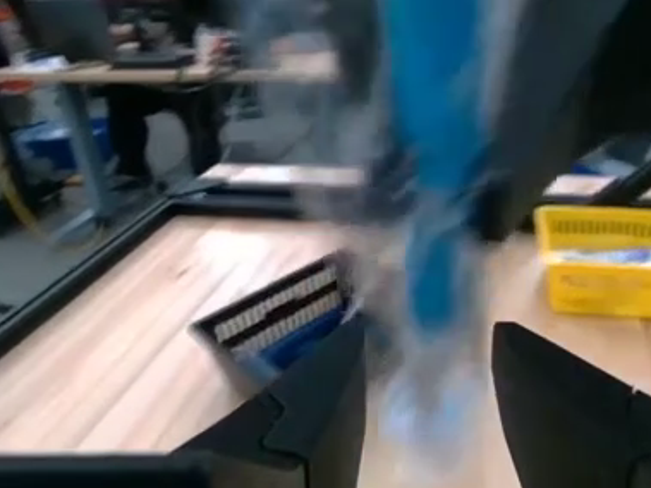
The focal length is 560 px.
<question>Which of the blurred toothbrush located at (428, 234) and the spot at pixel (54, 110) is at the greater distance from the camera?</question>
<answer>spot at pixel (54, 110)</answer>
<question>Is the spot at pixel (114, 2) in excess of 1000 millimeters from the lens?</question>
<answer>yes</answer>
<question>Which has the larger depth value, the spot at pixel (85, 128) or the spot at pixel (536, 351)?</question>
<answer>spot at pixel (85, 128)</answer>
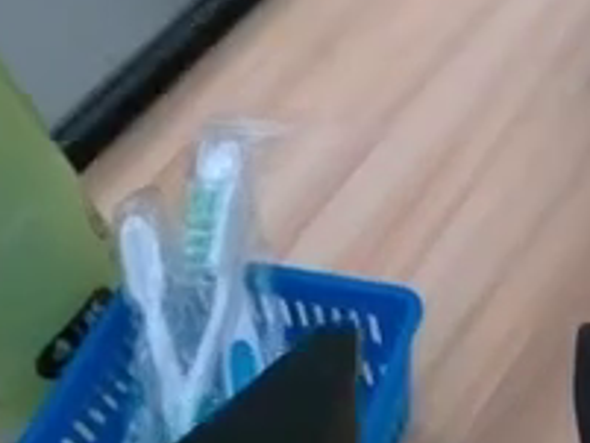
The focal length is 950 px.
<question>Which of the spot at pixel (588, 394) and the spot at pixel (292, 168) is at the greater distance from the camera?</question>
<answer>spot at pixel (292, 168)</answer>
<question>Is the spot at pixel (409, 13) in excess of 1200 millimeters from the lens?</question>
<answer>no</answer>
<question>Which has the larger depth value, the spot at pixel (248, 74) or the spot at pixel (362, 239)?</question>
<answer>spot at pixel (248, 74)</answer>
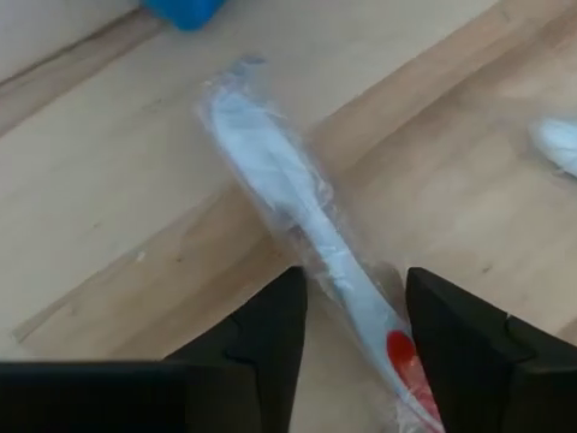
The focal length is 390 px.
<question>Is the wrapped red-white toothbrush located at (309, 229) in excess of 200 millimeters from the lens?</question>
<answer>no</answer>
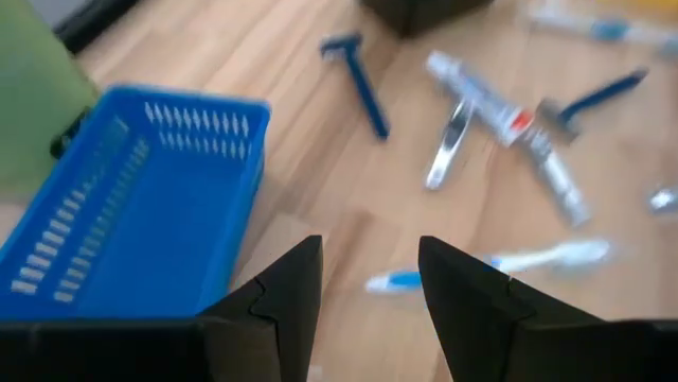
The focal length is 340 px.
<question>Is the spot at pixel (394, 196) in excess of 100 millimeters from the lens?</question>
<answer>yes</answer>
